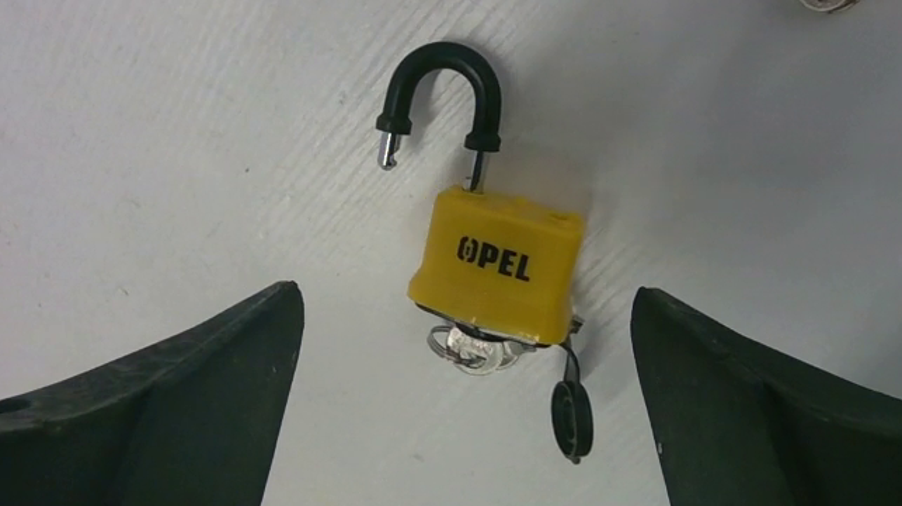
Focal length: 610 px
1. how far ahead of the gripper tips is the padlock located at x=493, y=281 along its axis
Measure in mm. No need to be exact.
16 mm
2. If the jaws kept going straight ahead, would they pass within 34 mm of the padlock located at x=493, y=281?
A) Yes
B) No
A
